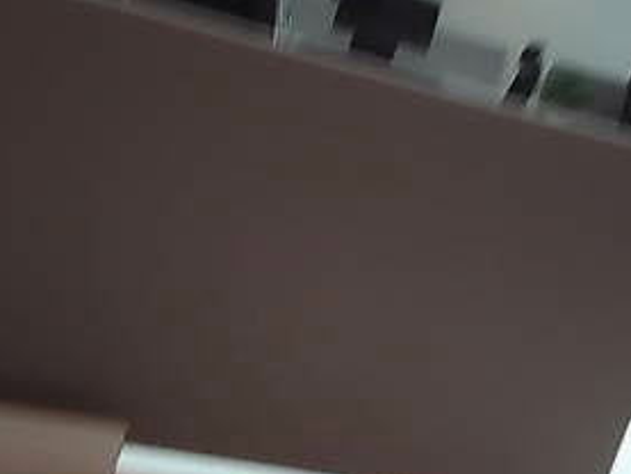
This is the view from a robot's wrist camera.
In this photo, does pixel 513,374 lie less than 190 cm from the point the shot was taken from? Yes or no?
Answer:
yes
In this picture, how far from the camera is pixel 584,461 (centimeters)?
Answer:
Maybe 86.4 cm.
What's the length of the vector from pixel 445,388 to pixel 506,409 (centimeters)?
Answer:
They're about 5.8 cm apart.
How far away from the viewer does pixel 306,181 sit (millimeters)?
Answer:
Depth: 740 mm.
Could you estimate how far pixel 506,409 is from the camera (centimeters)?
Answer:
Close to 83.4 cm.
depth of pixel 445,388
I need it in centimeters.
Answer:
Its depth is about 81.8 cm.
